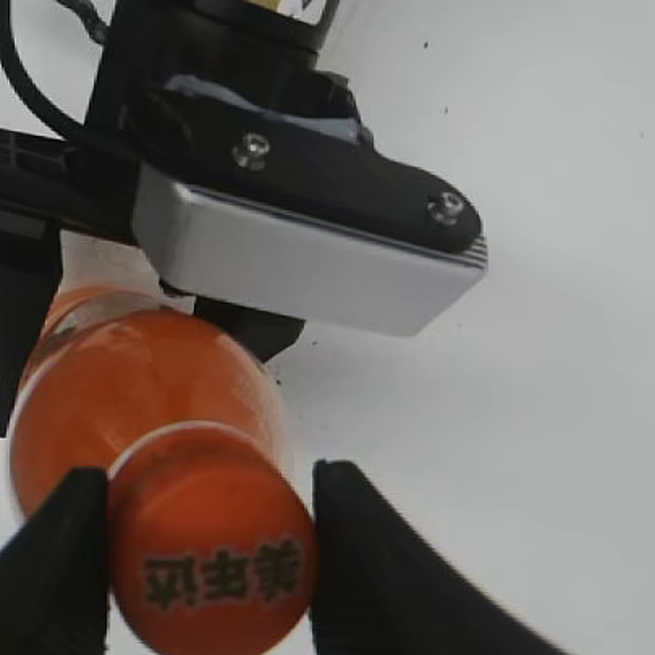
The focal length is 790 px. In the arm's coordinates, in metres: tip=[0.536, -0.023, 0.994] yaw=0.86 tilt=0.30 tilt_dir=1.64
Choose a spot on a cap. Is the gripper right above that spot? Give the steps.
Cap: at (209, 574)
Where the gripper would land: (213, 525)
Offset right in the image ≈ -0.001 m
Offset up in the image ≈ -0.006 m
Image right, in the arm's axes = (cos(yaw), sin(yaw)) = (cos(0.86), sin(0.86)) = (0.652, 0.758)
Image up, in the arm's axes = (-sin(yaw), cos(yaw)) = (-0.758, 0.652)
Move = offset right · image right + offset up · image up = -0.001 · (0.652, 0.758) + (-0.006) · (-0.758, 0.652) = (0.004, -0.005) m
Goal = tip + move = (0.536, -0.023) + (0.004, -0.005) = (0.540, -0.028) m
Distance to move = √(0.004² + (-0.005)²) = 0.006 m
Lined up (within 0.02 m)? 0.006 < 0.02, so yes
